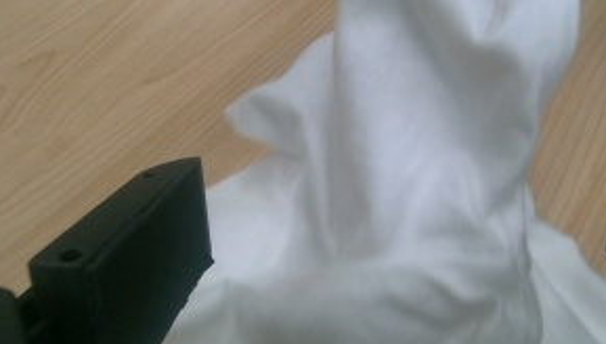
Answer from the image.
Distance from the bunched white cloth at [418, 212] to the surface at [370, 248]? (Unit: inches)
0.8

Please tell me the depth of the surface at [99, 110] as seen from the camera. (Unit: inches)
8.4

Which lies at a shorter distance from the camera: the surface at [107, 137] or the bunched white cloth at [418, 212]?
bunched white cloth at [418, 212]

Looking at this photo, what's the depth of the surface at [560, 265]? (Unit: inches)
6.2

